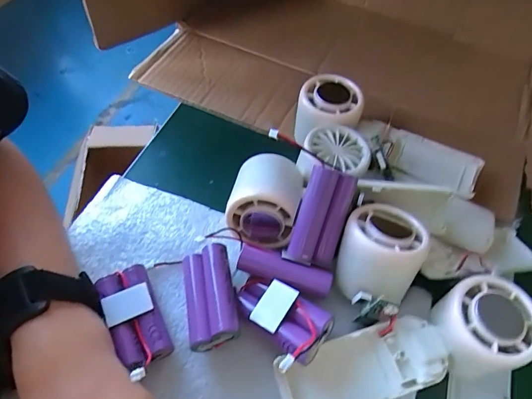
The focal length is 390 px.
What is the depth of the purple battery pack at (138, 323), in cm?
26.5
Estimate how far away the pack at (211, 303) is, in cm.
26.6
